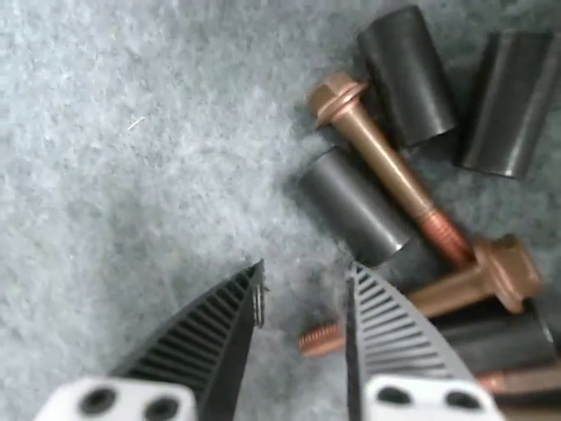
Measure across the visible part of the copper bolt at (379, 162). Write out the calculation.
True size: about 5.5 cm
Endpoints: (325, 79), (429, 240)
Size in pixels = sqrt((429 - 325)^2 + (240 - 79)^2) = 192 px
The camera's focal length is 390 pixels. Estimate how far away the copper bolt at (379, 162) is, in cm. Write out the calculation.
Depth = focal length * true size / size in pixels = 390 * 5.5 / 192 = 11.2 cm
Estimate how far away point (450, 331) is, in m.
0.114
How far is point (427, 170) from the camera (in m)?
0.113
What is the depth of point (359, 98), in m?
0.114
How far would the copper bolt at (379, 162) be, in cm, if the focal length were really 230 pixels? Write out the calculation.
Depth = focal length * true size / size in pixels = 230 * 5.5 / 192 = 6.6 cm
